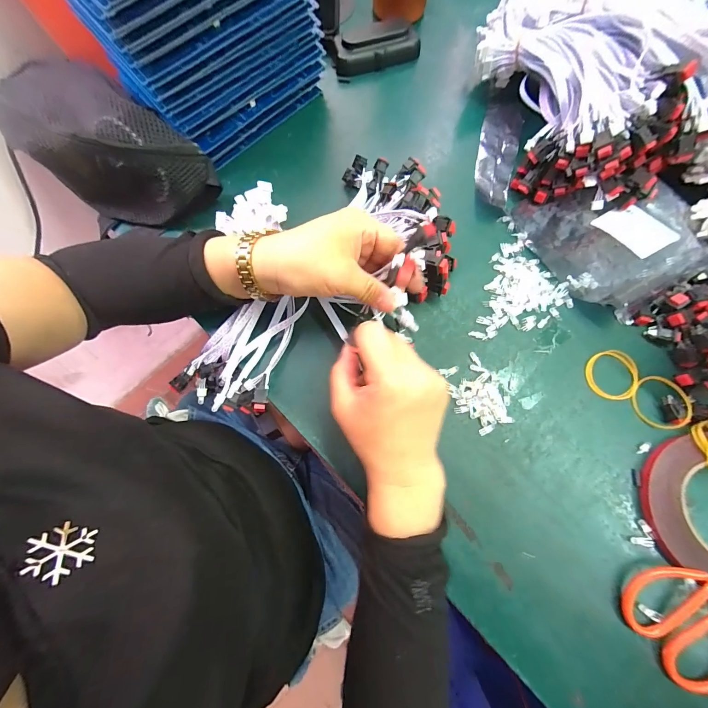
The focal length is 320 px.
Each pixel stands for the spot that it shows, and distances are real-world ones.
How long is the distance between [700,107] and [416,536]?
432mm

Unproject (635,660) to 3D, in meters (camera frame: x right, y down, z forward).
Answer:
(0.223, 0.244, 0.253)

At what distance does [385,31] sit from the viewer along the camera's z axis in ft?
1.292

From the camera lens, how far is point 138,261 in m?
0.282

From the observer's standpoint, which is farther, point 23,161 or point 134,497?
point 23,161

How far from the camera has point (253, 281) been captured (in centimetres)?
25.0

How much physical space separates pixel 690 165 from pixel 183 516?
1.762 feet

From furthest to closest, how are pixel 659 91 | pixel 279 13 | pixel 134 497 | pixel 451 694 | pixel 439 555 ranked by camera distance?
pixel 451 694 → pixel 279 13 → pixel 659 91 → pixel 439 555 → pixel 134 497

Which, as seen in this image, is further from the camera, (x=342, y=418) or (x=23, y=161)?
(x=23, y=161)

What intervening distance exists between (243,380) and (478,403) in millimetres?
221

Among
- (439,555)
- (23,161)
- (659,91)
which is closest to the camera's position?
(439,555)

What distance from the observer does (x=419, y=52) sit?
0.411m

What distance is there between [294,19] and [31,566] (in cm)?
49.2

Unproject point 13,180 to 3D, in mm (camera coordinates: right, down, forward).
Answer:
(-485, -247, 453)

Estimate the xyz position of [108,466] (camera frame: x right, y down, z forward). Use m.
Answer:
(-0.141, 0.064, 0.183)

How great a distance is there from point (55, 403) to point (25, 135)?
0.276m

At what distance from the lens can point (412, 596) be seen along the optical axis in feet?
0.703

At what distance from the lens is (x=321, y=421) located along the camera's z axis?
0.303m

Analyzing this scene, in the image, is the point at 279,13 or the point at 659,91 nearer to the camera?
the point at 659,91

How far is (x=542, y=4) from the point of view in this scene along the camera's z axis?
12.84 inches

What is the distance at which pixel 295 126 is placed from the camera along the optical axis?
15.47 inches

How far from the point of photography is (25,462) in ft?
0.536

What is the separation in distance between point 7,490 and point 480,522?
0.314 m
